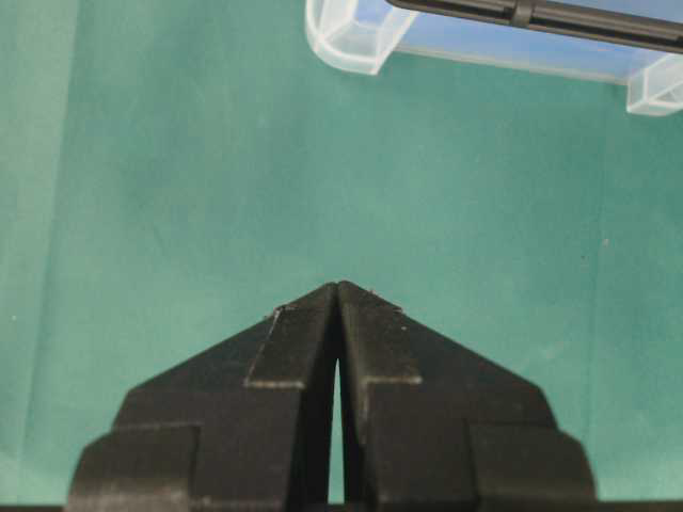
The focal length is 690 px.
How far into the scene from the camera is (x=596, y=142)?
336mm

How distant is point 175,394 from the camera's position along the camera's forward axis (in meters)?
0.084

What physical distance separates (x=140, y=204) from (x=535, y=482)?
0.851ft

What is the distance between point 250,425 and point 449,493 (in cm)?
2.3

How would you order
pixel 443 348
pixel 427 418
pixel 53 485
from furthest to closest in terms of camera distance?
pixel 53 485
pixel 443 348
pixel 427 418

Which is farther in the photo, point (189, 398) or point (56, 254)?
point (56, 254)

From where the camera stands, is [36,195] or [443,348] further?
[36,195]

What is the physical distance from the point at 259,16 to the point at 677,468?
0.294 metres

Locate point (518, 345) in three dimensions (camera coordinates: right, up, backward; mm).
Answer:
(86, -38, -325)

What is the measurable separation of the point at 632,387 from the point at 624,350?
0.018 m

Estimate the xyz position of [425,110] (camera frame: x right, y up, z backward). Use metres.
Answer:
(0.042, 0.073, -0.324)

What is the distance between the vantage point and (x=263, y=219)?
0.310m

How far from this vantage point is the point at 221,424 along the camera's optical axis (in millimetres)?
78

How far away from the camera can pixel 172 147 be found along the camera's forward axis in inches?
12.04

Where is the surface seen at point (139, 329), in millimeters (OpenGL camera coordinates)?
(-86, -28, -300)

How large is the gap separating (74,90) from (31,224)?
0.203ft

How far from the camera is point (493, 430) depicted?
7.9cm

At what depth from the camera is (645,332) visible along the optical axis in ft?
1.100

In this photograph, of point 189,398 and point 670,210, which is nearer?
point 189,398

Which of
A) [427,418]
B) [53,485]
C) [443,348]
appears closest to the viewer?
[427,418]

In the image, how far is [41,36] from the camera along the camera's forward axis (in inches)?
11.81

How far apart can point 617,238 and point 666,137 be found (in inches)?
2.30

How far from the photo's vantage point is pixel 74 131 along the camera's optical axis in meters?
0.300
